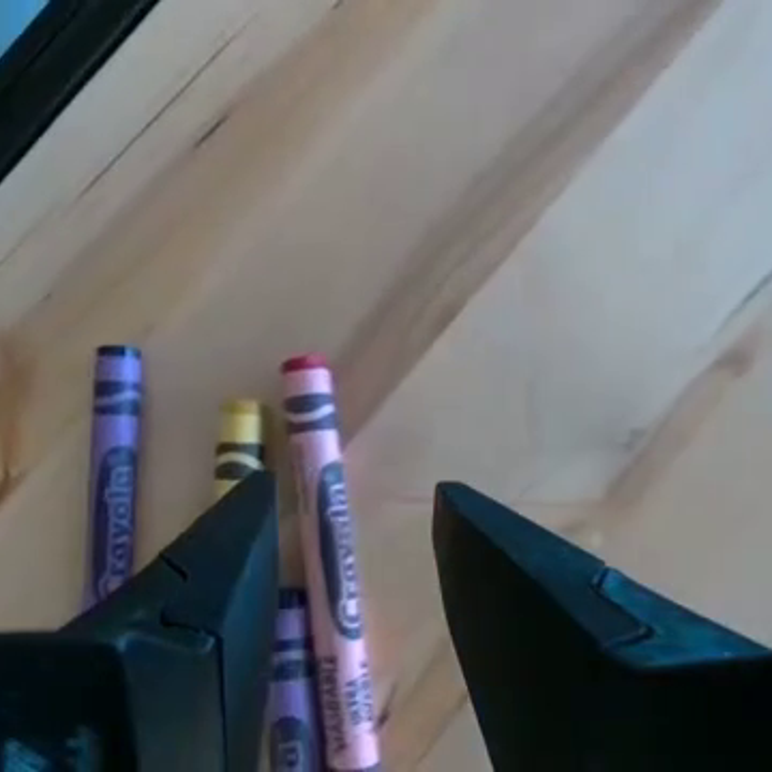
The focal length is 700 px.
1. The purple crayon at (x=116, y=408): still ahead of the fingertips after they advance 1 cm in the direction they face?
Yes.
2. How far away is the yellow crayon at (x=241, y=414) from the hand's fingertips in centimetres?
3.1 cm.
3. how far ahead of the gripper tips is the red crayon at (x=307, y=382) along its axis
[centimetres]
2.1 cm.
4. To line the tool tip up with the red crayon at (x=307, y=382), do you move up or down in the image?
Up.
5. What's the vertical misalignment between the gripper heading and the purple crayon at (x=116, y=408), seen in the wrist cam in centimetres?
0.6 cm up.
